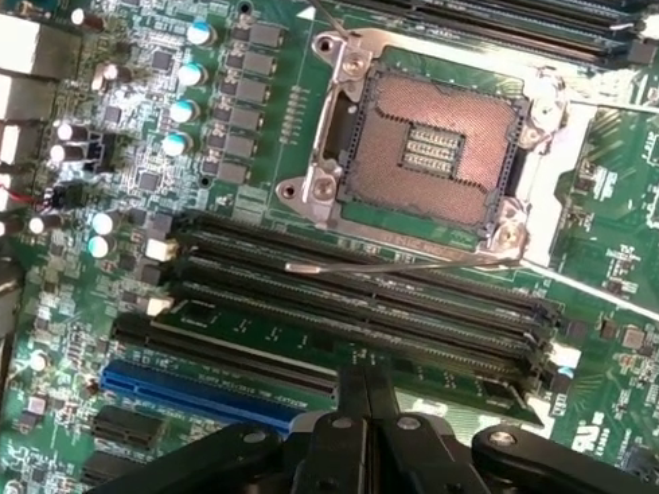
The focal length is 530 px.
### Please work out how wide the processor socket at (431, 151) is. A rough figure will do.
59 mm.

